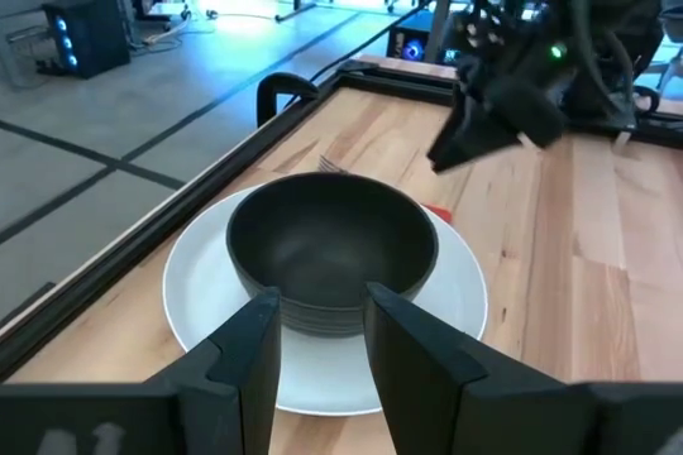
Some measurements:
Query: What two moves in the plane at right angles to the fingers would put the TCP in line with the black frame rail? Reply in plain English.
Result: Before approaching the black frame rail, the arm must first move 7.8 inches to the left and 4.5 inches down.
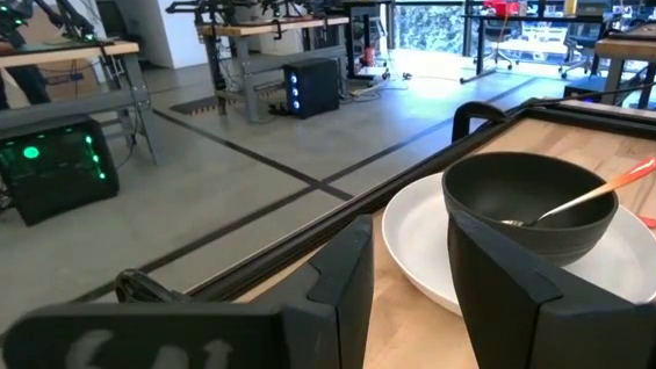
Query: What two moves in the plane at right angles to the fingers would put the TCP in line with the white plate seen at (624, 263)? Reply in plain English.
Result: Before approaching the white plate, the arm must first move 8.5 inches to the right and 5.7 inches down.
